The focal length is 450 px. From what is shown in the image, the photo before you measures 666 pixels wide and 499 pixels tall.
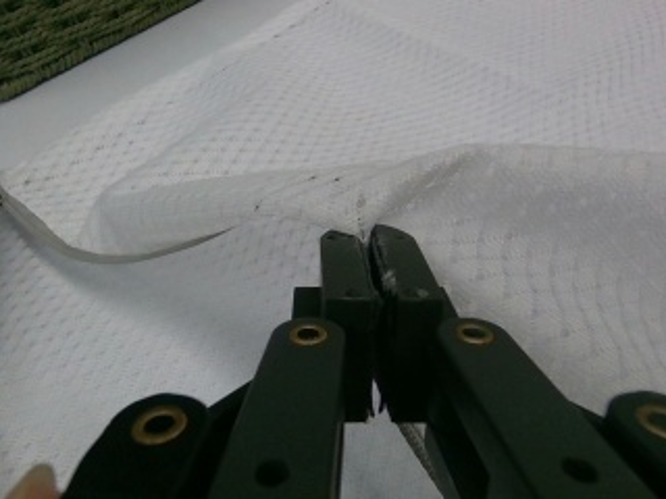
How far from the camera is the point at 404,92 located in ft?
0.780

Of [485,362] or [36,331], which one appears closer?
[485,362]

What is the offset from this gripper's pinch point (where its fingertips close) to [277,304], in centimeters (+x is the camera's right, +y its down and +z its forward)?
(-3.0, 1.4, 5.5)

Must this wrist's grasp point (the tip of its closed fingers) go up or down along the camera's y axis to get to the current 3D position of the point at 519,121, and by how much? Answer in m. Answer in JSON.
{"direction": "up", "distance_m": 0.068}

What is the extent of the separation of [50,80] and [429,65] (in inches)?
9.00

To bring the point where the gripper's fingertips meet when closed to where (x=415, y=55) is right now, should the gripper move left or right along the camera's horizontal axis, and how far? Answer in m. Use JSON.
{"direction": "right", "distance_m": 0.037}

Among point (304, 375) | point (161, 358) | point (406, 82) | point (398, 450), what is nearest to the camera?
point (304, 375)

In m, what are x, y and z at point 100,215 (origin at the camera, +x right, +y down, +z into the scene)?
(-0.101, -0.015, 0.197)

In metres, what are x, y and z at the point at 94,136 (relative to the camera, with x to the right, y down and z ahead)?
(-0.119, -0.057, 0.227)

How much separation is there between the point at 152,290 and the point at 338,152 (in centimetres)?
10.2

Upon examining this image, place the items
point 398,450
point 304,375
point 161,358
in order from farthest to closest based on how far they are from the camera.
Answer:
point 161,358
point 398,450
point 304,375

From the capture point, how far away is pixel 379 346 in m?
0.085

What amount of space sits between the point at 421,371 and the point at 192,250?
127 mm

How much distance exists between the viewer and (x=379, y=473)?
0.119 m

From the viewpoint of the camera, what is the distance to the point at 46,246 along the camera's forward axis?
0.641 feet

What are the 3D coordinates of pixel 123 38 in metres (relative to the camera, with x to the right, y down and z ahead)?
(-0.134, -0.136, 0.290)

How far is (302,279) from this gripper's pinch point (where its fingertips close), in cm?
6.1

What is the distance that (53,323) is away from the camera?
0.175m

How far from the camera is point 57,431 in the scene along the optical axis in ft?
0.492

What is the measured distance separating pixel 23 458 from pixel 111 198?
0.102 meters

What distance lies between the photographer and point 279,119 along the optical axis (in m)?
0.219

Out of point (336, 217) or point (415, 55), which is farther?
point (415, 55)

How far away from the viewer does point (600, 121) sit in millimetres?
210

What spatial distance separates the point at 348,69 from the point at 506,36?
9.5 cm

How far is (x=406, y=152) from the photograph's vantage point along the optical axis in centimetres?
21.0

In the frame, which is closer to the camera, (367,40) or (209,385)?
(209,385)

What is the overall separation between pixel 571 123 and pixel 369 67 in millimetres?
110
